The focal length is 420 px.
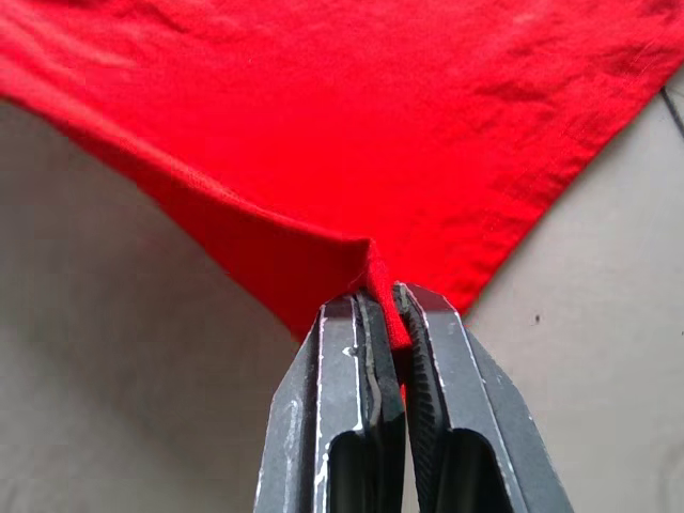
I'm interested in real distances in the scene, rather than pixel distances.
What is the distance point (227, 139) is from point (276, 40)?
0.185ft

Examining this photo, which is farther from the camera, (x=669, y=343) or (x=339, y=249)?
(x=669, y=343)

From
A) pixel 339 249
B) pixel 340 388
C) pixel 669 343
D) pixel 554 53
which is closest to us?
pixel 340 388

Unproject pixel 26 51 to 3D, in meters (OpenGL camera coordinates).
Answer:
(-0.130, 0.083, -0.171)

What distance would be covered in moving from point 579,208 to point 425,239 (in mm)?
76

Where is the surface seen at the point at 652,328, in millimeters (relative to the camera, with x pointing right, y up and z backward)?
(120, -29, -161)

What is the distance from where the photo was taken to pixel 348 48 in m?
0.192

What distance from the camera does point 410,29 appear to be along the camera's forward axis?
19.8 centimetres

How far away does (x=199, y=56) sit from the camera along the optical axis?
0.601ft

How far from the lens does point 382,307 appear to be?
8.0 cm

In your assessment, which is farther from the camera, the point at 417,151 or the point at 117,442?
the point at 417,151

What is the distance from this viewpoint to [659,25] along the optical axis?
20.6 centimetres

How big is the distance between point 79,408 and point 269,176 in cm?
10.4

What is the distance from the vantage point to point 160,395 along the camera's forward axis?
0.448ft

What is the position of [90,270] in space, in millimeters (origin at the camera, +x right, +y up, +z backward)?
(-91, -6, -151)

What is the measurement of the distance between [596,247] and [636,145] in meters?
0.062

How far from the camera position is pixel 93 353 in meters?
0.140

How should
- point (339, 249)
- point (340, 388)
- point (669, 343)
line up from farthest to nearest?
point (669, 343)
point (339, 249)
point (340, 388)

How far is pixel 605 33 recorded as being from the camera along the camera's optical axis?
204 millimetres

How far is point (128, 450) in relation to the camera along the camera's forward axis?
130 millimetres

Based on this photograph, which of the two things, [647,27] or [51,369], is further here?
[647,27]

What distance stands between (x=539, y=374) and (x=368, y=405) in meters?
0.115

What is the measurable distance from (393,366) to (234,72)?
158 mm
